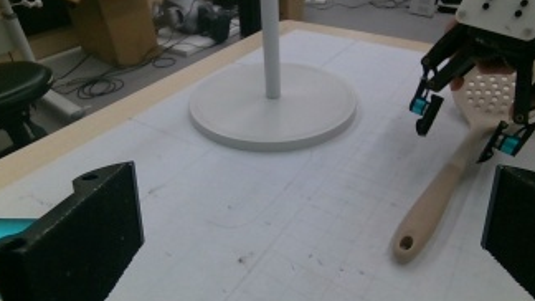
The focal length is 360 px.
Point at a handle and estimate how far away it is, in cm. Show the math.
Position in the image: (415, 229)
Edge pixels: (427, 187), (449, 201)
Apparent size = √((449 - 427)² + (201 - 187)²) = 26 px
True size ≈ 2.1 cm
Distance = focal length × true size / apparent size = 360 × 2.1 / 26 = 29.1 cm
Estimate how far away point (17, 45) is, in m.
1.682
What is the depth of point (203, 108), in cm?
43.7
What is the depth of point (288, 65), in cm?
53.8
